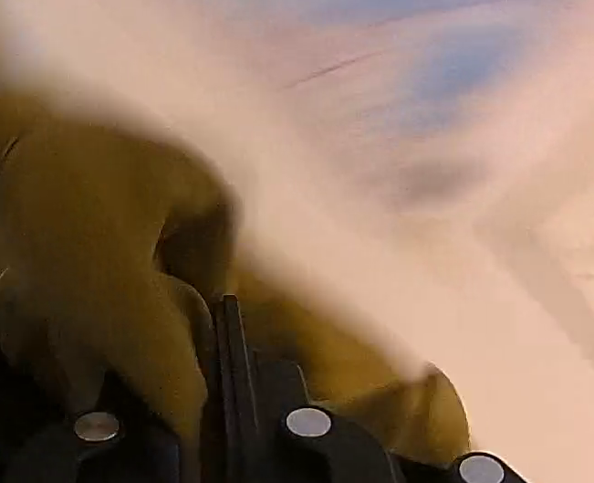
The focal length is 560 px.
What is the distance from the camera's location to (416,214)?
9.52 inches

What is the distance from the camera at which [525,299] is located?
0.787 feet

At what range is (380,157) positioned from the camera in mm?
236

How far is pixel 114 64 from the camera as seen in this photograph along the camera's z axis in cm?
26.0

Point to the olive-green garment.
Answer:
(86, 216)

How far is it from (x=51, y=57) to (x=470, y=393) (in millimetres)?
283

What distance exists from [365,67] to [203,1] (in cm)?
7.8

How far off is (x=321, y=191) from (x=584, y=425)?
0.606 ft

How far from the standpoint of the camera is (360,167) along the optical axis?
241mm

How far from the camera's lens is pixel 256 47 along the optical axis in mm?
233

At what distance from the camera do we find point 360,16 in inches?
8.44

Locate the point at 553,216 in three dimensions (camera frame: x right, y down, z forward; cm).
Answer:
(11.0, -0.7, 22.2)

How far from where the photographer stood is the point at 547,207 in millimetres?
221

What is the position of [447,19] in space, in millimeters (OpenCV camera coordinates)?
(62, -84, 205)

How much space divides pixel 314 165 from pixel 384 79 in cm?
5.0
